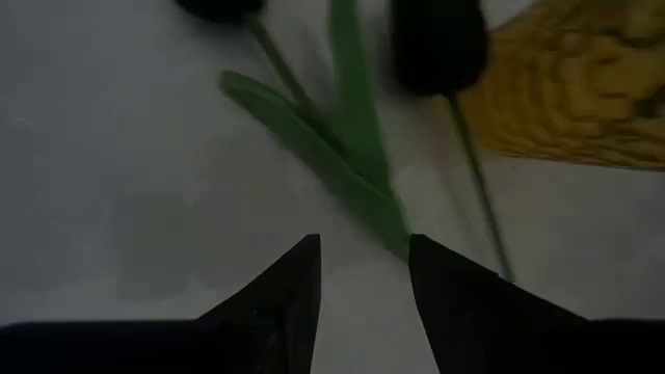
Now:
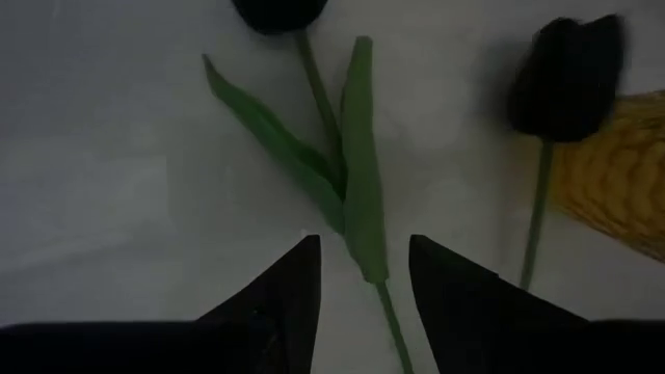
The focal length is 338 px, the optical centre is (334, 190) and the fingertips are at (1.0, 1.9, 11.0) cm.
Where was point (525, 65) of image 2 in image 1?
[392, 31]
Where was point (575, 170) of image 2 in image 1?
[489, 112]
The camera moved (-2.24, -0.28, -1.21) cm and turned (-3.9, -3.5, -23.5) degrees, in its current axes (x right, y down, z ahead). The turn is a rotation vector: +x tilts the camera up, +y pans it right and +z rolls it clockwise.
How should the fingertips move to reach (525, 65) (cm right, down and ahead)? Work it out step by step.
Match in image 1: (392, 31)
Lens distortion: small
Without the rotation = (392, 31) rotated by (3.9, 3.5, 23.5) degrees = (482, 42)
Parallax in x = 482 - 525 = -43 px
Pixels from centre = 482 - 334 = 148 px
Depth = (focal length × move right - pixels from centre × move ahead) / parallax = (338 × (-2.24) - 148 × (-1.21)) / (-43) = (-757.12 - (-179.08)) / (-43) = -578.04 / (-43) = 13.4 cm
Right of the camera = (x - centre x) × depth / focal length = (525 - 334) × 13.4 / 338 = 7.6 cm
Down from the camera = (y - centre y) × depth / focal length = (65 - 190) × 13.4 / 338 = -5.0 cm
Offset = (right, down, depth) - fingertips = (7.6, -5.0, 13.4) - (1.0, 1.9, 11.0) = (6.6, -6.9, 2.4) cm
Would the fingertips close on that exact spot? no
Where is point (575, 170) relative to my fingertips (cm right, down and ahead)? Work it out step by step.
Match in image 1: (489, 112)
Lens distortion: small
Without the rotation = (489, 112) rotated by (3.9, 3.5, 23.5) degrees = (540, 161)
Parallax in x = 540 - 575 = -35 px
Pixels from centre = 540 - 334 = 206 px
Depth = (focal length × move right - pixels from centre × move ahead) / parallax = (338 × (-2.24) - 206 × (-1.21)) / (-35) = (-757.12 - (-249.26)) / (-35) = -507.86 / (-35) = 14.5 cm
Right of the camera ≈ 10.5 cm
Down from the camera ≈ -0.9 cm
Offset = (right, down, depth) - fingertips = (10.5, -0.9, 14.5) - (1.0, 1.9, 11.0) = (9.5, -2.8, 3.5) cm
Would the fingertips close on that exact spot? no
